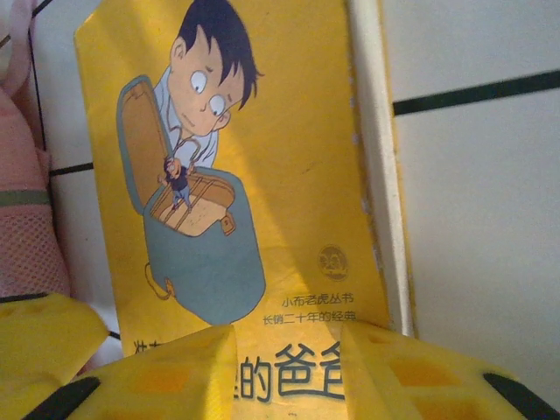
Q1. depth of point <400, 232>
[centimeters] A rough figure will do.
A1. Close to 9 centimeters.

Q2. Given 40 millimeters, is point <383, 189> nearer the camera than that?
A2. no

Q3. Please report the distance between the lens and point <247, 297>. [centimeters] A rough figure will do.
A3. Its depth is about 11 centimeters.

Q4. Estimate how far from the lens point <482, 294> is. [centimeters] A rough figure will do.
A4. That's 9 centimeters.

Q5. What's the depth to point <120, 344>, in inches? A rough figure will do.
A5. Point <120, 344> sits about 8 inches away.

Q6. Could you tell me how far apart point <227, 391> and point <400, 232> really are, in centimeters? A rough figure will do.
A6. Just about 6 centimeters.

